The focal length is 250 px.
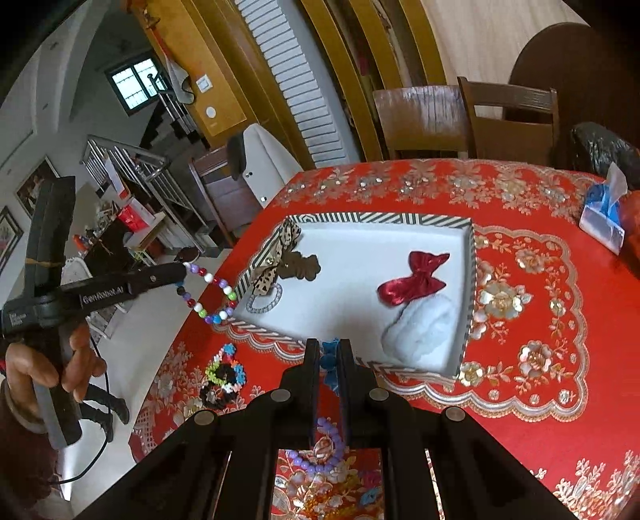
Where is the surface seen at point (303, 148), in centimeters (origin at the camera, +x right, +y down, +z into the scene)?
(-9.4, -66.9, 108.7)

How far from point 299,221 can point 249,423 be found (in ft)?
1.38

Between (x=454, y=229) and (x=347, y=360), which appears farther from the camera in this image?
(x=454, y=229)

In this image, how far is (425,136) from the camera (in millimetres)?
770

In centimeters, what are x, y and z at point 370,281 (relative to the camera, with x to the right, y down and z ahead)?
(6.5, -0.4, 33.5)

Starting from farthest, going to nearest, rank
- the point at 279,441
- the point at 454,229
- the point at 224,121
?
the point at 224,121 > the point at 454,229 > the point at 279,441

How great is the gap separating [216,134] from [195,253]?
1481mm

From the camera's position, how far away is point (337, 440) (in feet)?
0.72

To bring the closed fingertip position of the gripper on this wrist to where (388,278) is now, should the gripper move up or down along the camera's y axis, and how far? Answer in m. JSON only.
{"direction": "up", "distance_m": 0.044}

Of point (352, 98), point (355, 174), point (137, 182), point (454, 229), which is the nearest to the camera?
point (454, 229)

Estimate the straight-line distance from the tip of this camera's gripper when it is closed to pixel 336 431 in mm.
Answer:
153

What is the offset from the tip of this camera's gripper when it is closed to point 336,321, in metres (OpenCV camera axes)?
(0.017, 0.011, 0.186)

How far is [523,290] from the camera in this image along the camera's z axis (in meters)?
0.24

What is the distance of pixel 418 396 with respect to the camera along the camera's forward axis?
8.78 inches

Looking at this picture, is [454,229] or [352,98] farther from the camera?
[352,98]

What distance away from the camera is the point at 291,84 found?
0.81 m

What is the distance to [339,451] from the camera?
0.21m

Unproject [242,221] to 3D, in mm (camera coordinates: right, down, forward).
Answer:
(-368, -286, 1070)

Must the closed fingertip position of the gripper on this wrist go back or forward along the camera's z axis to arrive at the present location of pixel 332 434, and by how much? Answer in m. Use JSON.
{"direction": "forward", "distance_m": 0.096}

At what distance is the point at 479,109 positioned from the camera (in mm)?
540

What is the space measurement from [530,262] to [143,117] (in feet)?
15.87

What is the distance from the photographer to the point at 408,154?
88.7 cm

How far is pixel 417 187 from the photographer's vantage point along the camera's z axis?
0.44 m

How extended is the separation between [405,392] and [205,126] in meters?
1.42

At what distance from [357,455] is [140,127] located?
15.624 feet

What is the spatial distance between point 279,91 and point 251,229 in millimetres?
799

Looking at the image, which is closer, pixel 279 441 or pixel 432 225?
pixel 279 441
